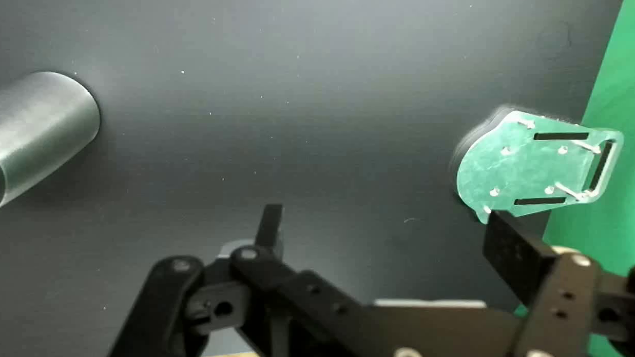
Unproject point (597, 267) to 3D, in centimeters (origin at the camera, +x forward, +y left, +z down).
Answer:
(11.2, -8.3, 2.6)

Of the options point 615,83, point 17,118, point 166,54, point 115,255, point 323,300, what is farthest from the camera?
point 615,83

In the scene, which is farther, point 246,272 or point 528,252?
point 528,252

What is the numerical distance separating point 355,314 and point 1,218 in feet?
1.952

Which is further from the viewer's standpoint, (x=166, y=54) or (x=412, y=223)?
(x=412, y=223)

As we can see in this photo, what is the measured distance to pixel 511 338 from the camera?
0.275 feet

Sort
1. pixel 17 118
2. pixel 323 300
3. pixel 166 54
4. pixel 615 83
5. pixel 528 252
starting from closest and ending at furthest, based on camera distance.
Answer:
1. pixel 323 300
2. pixel 528 252
3. pixel 17 118
4. pixel 166 54
5. pixel 615 83

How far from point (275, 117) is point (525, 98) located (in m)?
0.381

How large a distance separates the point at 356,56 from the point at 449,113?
170 mm

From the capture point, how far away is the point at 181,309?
0.301 ft

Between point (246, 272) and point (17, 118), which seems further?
point (17, 118)

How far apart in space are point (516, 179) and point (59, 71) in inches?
25.91

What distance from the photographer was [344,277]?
0.653 meters

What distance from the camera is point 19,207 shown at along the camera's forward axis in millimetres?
496

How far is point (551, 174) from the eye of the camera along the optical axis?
2.028 ft

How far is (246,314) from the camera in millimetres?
117

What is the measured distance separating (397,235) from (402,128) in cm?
18.9

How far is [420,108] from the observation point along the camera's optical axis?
54.7cm

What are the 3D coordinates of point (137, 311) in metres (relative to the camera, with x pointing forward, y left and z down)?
(0.090, 0.043, 0.032)

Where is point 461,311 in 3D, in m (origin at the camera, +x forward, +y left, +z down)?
(0.095, -0.036, 0.034)

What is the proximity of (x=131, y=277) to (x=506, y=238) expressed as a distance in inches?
22.53

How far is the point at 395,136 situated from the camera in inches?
21.99

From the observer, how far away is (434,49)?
51.6 cm
